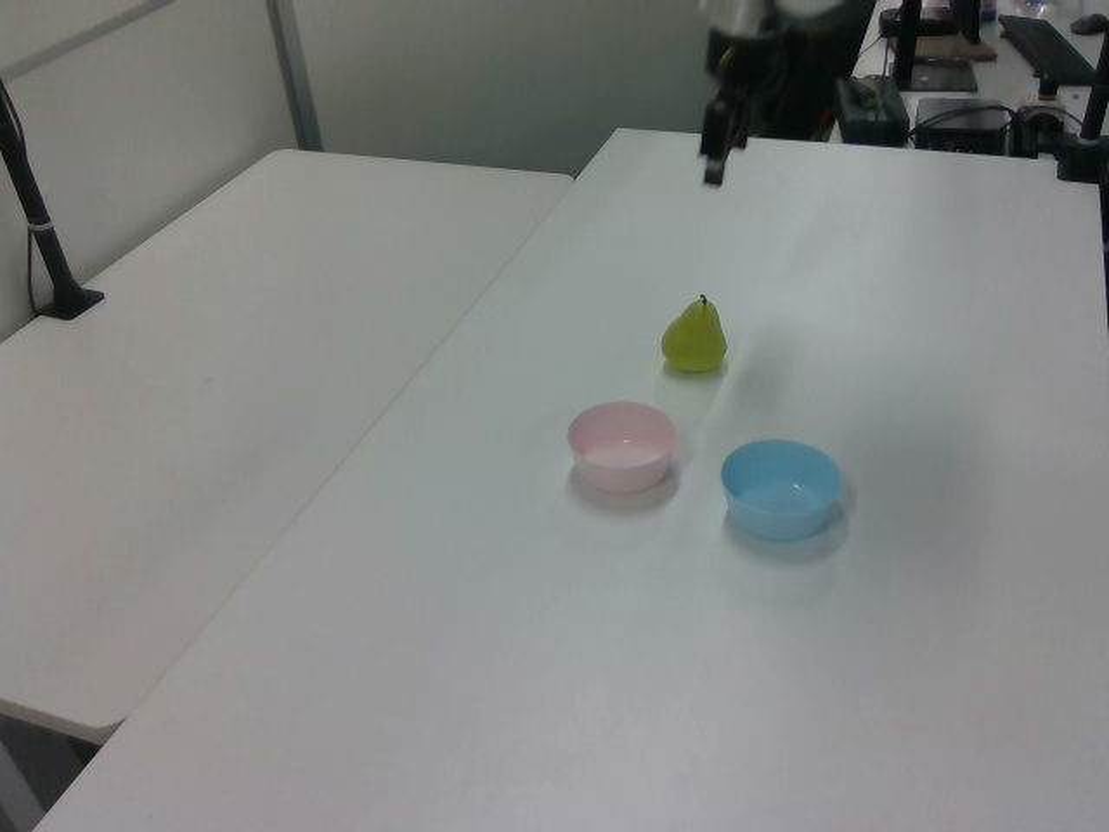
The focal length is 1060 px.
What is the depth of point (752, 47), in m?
1.07
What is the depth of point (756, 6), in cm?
103.9
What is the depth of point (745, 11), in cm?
104.4
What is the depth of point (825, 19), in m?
0.94
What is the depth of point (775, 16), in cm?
105.1
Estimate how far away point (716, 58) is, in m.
1.10
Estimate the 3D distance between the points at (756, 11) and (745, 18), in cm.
1.2
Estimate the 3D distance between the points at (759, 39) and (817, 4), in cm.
16.6
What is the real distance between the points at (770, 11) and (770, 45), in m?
0.04
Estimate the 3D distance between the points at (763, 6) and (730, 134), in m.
0.14
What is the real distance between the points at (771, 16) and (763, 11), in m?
0.01
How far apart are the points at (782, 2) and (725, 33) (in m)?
0.16
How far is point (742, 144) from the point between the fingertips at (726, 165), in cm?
4.4
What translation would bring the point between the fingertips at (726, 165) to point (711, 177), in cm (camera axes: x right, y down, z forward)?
-2.4, 2.4, -4.4
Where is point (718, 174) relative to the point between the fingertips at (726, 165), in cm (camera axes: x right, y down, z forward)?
-1.8, 2.2, -5.2
